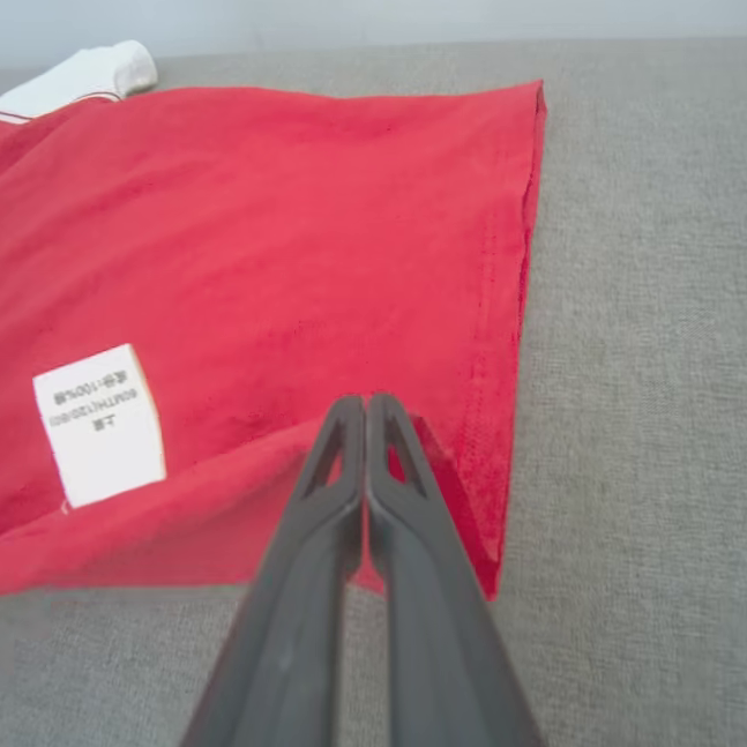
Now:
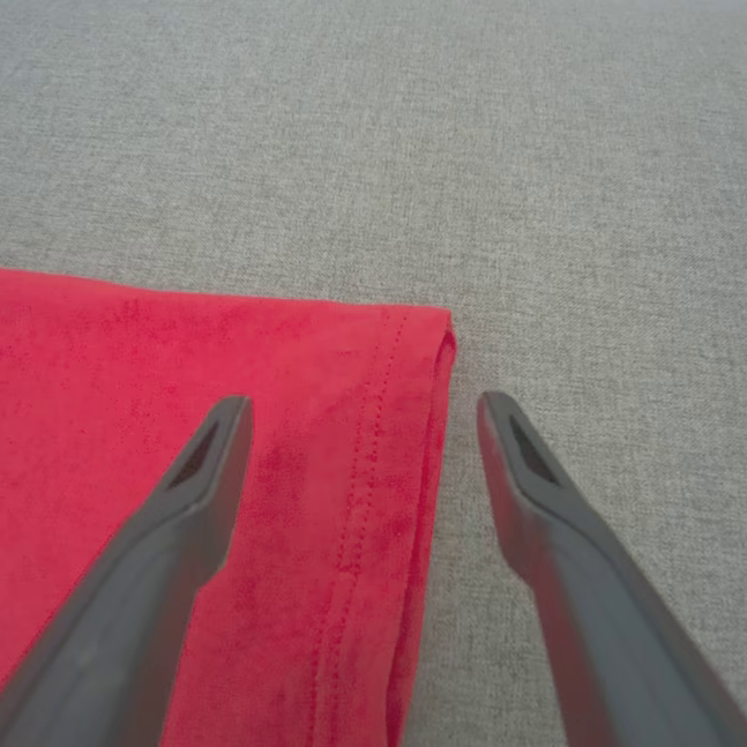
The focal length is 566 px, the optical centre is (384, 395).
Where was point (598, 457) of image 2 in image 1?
[637, 356]
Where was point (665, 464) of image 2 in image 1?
[690, 361]
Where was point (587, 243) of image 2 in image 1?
[635, 216]
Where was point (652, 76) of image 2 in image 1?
[697, 98]
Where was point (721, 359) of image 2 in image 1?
[740, 291]
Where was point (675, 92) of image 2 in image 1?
[716, 109]
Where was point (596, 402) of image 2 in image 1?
[637, 320]
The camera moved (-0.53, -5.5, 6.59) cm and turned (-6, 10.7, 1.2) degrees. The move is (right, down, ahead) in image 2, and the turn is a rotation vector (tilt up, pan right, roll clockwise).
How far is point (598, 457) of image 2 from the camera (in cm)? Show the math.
Match in image 1: (637, 356)
Lens distortion: small
With the camera's turn undone = (637, 356) rotated by (6, -10.7, -1.2) degrees = (520, 296)
Shift in y = 296 - 457 = -161 px
Pixels from centre = 296 - 395 = -99 px
Depth = (focal length * move down - pixels from centre * move ahead) / shift = (566 * (-5.5) - (-99) * 6.59) / (-161) = (-3113 - (-652.41)) / (-161) = -2460.59 / (-161) = 15.3 cm
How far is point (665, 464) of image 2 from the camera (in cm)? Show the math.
Match in image 1: (690, 361)
Lens distortion: small
With the camera's turn undone = (690, 361) rotated by (6, -10.7, -1.2) degrees = (566, 301)
Shift in y = 301 - 464 = -163 px
Pixels from centre = 301 - 395 = -94 px
Depth = (focal length * move down - pixels from centre * move ahead) / shift = (566 * (-5.5) - (-94) * 6.59) / (-163) = (-3113 - (-619.46)) / (-163) = -2493.54 / (-163) = 15.3 cm
